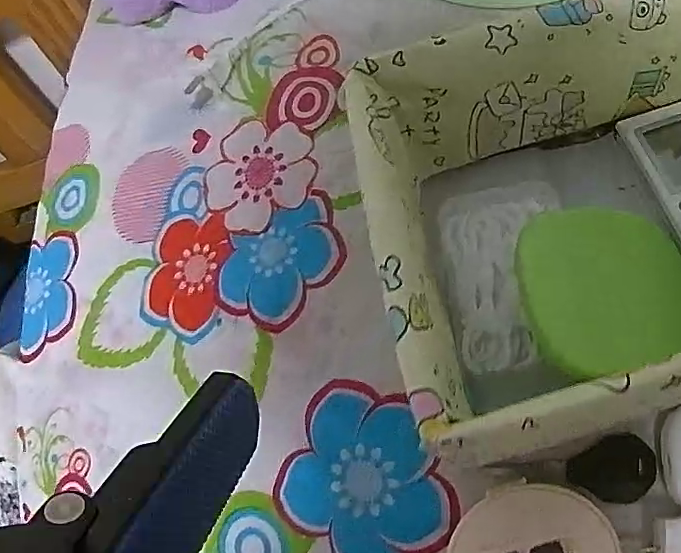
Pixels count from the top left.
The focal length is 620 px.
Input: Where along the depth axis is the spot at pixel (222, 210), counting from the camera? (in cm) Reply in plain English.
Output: From the lens, the spot at pixel (222, 210) is about 34.5 centimeters away.
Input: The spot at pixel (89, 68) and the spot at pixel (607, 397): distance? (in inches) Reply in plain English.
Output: The distance of the spot at pixel (89, 68) from the spot at pixel (607, 397) is about 17.0 inches.
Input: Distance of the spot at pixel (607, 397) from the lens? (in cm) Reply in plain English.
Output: In camera coordinates, the spot at pixel (607, 397) has a depth of 16.5 centimeters.
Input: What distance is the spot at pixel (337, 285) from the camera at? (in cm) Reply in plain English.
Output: The spot at pixel (337, 285) has a depth from the camera of 30.7 centimeters.
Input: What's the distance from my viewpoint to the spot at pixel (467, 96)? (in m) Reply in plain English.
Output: The range from the camera to the spot at pixel (467, 96) is 0.245 meters.
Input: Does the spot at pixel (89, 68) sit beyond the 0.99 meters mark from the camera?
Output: No
